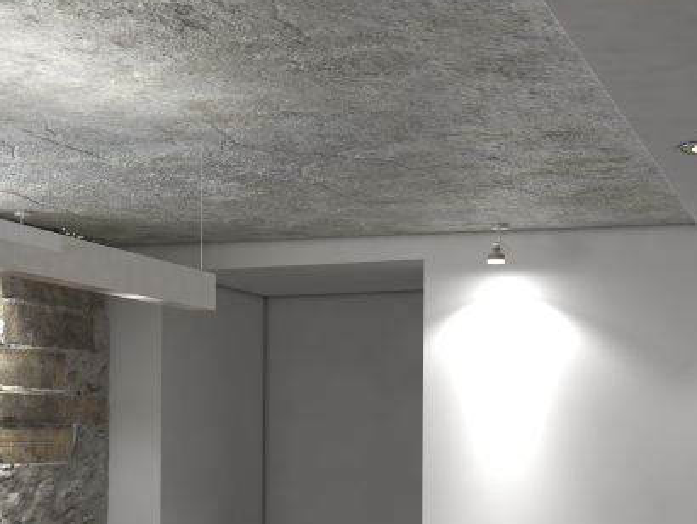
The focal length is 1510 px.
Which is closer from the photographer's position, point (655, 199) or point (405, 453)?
point (655, 199)

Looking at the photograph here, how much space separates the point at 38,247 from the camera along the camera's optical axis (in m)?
3.62

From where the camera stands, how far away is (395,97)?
4096mm

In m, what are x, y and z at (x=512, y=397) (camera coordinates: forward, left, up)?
(6.64, -0.72, -0.60)

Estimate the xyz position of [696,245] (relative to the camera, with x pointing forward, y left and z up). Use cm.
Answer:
(647, -147, 6)

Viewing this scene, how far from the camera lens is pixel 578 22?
284 cm

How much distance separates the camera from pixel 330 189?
564 centimetres

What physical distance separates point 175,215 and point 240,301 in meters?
1.90

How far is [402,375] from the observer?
8222mm

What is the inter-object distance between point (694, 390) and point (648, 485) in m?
0.45

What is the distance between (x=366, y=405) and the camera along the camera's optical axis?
8259 millimetres

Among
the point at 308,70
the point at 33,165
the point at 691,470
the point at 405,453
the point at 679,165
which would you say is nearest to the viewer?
the point at 308,70

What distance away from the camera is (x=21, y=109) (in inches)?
167

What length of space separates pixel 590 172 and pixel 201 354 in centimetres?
296

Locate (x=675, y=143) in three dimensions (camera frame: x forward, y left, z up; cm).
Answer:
(400, -85, 30)

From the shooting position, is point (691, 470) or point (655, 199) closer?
point (655, 199)

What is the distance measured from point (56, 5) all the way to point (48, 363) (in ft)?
12.1

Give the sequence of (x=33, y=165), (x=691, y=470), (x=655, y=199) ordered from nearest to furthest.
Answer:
1. (x=33, y=165)
2. (x=655, y=199)
3. (x=691, y=470)

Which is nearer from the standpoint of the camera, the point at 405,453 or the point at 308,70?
the point at 308,70

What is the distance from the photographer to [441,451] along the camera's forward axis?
671 cm

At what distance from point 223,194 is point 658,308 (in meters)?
1.99

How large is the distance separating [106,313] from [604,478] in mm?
2517

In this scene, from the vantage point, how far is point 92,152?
4898mm
